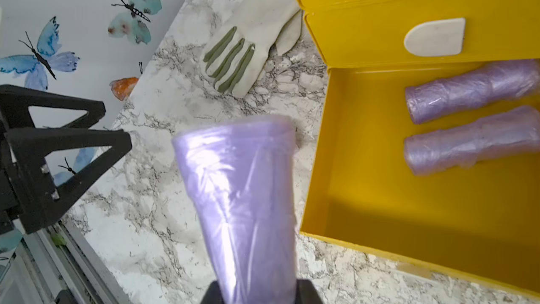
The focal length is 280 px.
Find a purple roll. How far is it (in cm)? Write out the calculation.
Pixel: (498, 81)
Edge pixels: (471, 71), (480, 107)
Span in the image = sqrt((480 - 471)^2 + (107 - 71)^2) = 37 px
Actual span: about 3.2 cm
Distance = focal length * actual span / span in the image = 280 * 3.2 / 37 = 24.2 cm
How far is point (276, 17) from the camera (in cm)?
45.3
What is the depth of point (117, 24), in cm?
61.3
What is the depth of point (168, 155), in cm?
47.4
